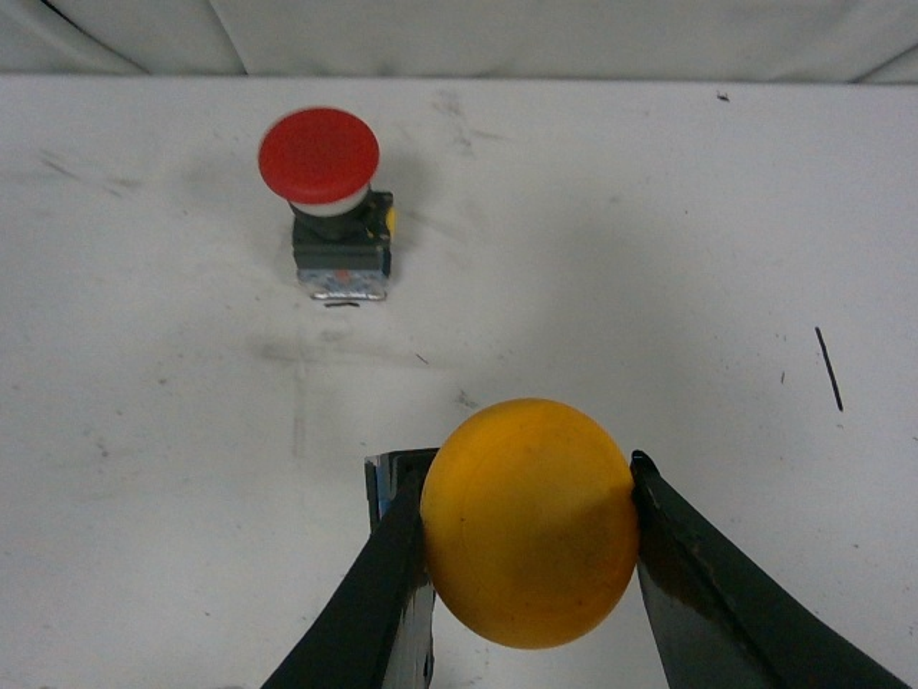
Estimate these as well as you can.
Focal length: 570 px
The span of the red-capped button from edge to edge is four centimetres.
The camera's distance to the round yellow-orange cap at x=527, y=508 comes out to nine centimetres.
